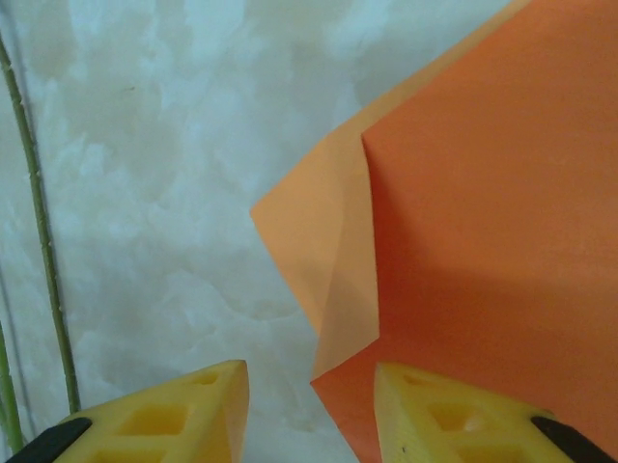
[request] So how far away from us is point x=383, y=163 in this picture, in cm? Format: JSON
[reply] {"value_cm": 10.6}
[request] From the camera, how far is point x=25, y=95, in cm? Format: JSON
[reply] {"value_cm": 19.2}
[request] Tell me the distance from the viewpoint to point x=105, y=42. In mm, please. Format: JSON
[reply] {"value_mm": 160}
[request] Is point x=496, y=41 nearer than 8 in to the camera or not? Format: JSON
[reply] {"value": true}
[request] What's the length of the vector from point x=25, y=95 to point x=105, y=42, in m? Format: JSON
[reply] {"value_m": 0.067}
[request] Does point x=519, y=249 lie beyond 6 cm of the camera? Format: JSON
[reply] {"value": true}
